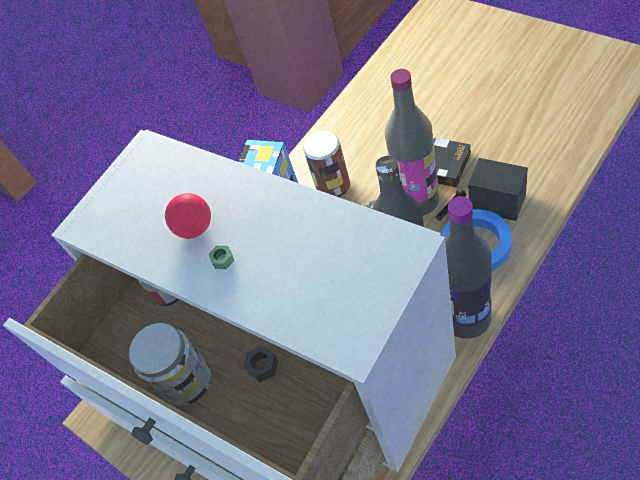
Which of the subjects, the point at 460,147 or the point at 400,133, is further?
the point at 460,147

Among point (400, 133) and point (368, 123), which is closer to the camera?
point (400, 133)

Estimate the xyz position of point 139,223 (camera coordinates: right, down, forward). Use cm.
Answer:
(-23.6, -2.2, 91.0)

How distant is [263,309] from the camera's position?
31.48 inches

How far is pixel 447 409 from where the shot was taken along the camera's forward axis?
3.395 feet

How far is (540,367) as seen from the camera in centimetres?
174.2

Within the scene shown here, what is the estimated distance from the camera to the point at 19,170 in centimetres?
239.0

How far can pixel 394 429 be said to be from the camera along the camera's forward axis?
2.951 ft

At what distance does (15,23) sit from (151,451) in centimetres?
258.6

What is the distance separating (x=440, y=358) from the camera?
3.247 ft

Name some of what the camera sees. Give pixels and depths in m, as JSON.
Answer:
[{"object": "block", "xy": [498, 188], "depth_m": 1.144}, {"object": "box", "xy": [450, 160], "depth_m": 1.257}]

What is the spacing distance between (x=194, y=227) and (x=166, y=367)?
17.2 cm

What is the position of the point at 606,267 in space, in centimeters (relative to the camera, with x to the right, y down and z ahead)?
(76.4, 7.3, 185.6)

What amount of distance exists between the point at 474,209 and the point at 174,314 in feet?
1.790

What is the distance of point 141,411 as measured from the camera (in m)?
0.838

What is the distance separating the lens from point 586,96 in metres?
1.310

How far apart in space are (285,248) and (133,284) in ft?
1.076

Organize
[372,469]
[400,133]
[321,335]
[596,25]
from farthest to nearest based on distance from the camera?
[596,25] > [400,133] > [372,469] > [321,335]
